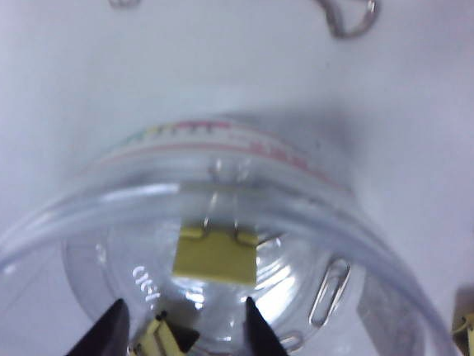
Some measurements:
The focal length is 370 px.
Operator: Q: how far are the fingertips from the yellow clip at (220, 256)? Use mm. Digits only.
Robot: 22
